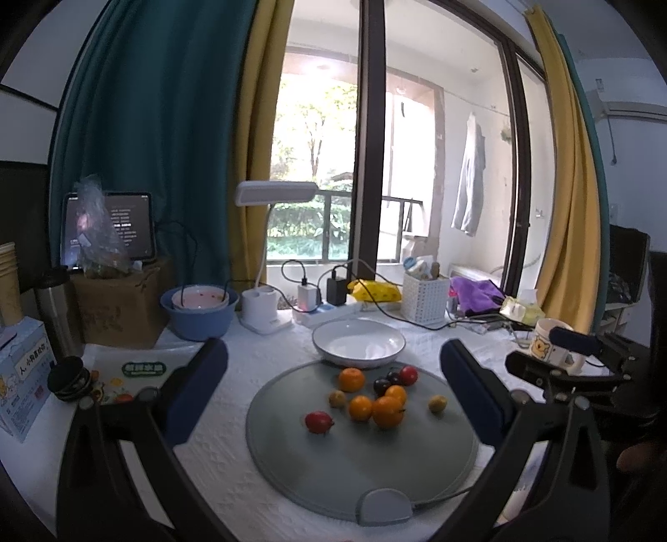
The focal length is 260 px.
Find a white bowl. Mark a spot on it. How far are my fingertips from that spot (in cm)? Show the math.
Where the fingertips would meet: pixel (330, 336), depth ≈ 13.1 cm
White bowl: pixel (359, 343), depth ≈ 49.9 cm
Ahead = object depth - fingertip depth = 49.9 - 13.1 = 36.8 cm
Right of the fingertips ≈ 5.8 cm
Down from the fingertips ≈ 11.3 cm
Total distance = √(ahead² + right² + down²) = √(36.8² + 5.8² + 11.3²) = 38.9 cm
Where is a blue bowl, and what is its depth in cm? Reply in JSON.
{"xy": [198, 326], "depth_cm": 41.5}
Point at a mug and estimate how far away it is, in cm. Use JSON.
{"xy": [542, 349], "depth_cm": 35.1}
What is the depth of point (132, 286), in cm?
33.8
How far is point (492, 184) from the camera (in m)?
1.47
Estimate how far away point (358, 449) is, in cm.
24.6
